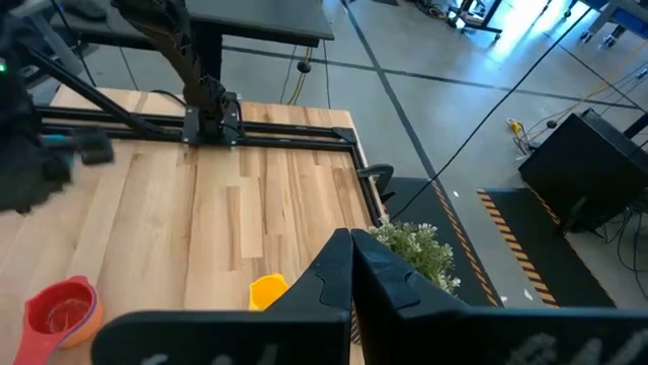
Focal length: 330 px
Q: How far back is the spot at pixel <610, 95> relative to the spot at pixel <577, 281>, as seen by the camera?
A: about 2.18 meters
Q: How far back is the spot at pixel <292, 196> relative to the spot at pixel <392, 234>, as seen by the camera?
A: about 0.28 meters
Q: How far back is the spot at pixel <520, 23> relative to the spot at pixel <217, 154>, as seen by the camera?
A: about 4.31 meters
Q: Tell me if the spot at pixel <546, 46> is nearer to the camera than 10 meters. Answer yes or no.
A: yes
